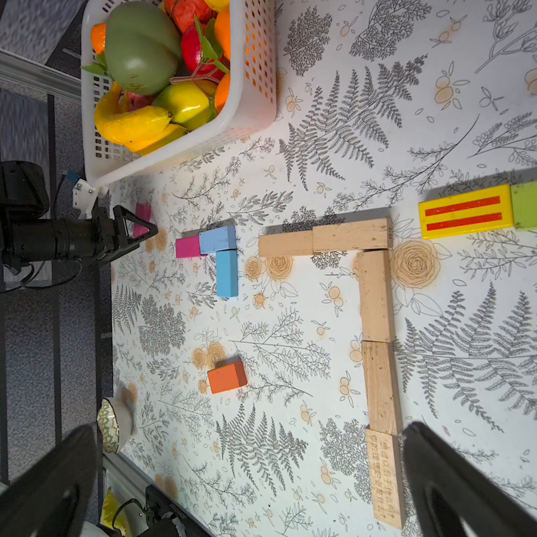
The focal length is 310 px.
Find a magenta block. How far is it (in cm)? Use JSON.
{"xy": [188, 245], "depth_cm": 46.9}
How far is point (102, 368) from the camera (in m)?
0.742
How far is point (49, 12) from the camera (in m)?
0.508
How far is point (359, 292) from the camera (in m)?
0.305
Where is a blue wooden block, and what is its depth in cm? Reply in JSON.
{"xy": [228, 278], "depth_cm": 41.3}
